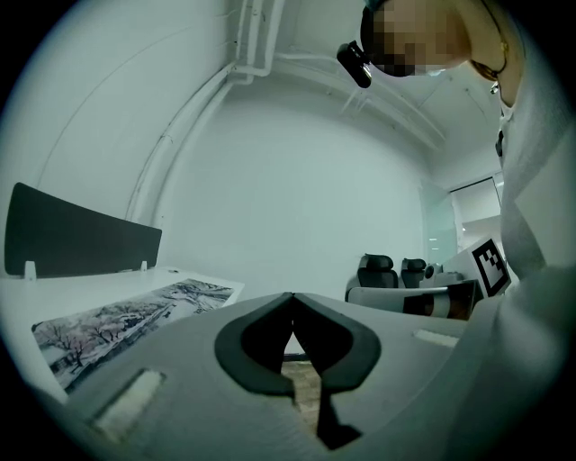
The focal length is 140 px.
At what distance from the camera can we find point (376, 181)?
1.449 m

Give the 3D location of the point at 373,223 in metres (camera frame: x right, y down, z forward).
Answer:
(0.902, -0.050, 1.329)

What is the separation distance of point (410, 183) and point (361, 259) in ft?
5.309

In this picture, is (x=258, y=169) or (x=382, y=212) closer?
(x=258, y=169)

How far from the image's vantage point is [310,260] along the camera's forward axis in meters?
1.116

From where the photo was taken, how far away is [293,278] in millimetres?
1059

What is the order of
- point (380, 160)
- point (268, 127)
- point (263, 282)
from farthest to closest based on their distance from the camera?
point (380, 160), point (268, 127), point (263, 282)

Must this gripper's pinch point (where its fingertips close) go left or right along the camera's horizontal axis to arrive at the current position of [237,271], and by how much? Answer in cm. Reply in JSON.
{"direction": "left", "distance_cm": 40.4}

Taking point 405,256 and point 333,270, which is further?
point 405,256

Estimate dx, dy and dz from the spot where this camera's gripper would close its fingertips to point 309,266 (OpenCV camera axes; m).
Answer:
(0.158, 0.264, 0.997)

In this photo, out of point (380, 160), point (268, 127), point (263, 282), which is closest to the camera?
point (263, 282)

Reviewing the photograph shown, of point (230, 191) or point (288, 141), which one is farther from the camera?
point (288, 141)

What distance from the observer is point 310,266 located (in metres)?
1.110

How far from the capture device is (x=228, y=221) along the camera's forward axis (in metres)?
1.017

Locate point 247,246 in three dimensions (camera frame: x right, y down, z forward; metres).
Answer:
(-0.322, 0.139, 1.022)

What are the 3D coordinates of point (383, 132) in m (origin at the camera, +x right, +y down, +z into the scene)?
(1.586, -1.609, 1.724)

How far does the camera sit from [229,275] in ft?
3.099

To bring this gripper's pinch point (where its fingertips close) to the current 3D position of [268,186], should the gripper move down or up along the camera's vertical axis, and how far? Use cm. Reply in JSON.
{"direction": "up", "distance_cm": 41.5}

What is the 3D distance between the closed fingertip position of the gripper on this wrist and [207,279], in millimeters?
907

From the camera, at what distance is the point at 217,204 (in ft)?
3.340

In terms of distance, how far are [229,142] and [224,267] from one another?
1152 mm

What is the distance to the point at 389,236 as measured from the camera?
1358mm

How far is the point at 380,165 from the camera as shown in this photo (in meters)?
1.523

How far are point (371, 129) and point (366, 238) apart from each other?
69.49 inches

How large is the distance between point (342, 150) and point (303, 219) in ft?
3.284

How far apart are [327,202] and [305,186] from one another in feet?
0.818

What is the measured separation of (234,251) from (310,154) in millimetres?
1180
